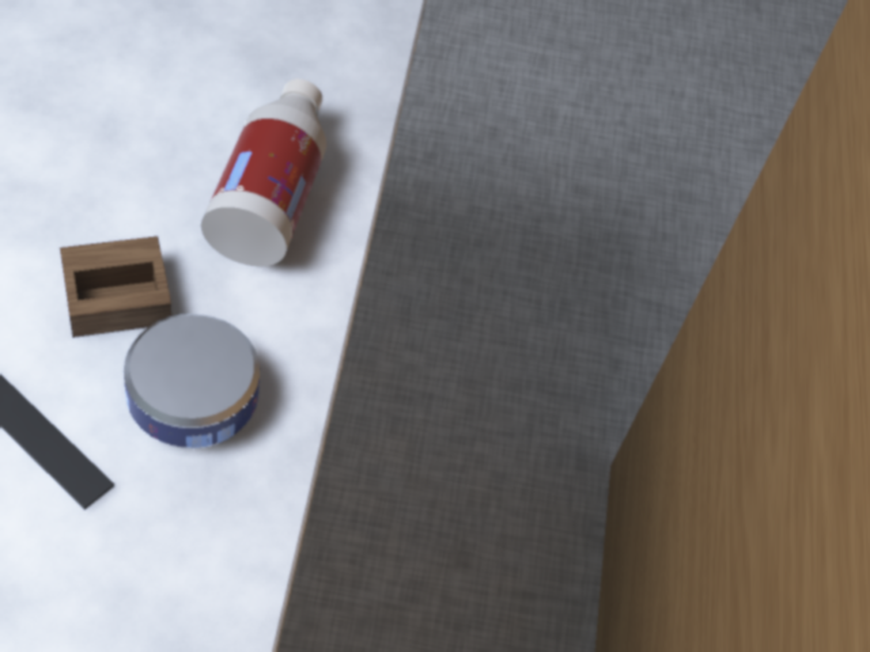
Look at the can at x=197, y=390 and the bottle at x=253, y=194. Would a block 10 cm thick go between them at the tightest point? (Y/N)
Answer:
N.
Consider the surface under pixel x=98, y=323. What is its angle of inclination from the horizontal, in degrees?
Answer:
90°.
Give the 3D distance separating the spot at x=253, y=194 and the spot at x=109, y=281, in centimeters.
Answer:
11 cm.
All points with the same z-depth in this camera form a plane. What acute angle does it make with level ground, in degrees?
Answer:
35°.
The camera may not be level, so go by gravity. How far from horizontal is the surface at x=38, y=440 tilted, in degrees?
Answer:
0°.
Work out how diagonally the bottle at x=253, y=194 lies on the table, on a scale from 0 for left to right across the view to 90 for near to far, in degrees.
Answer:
77°.
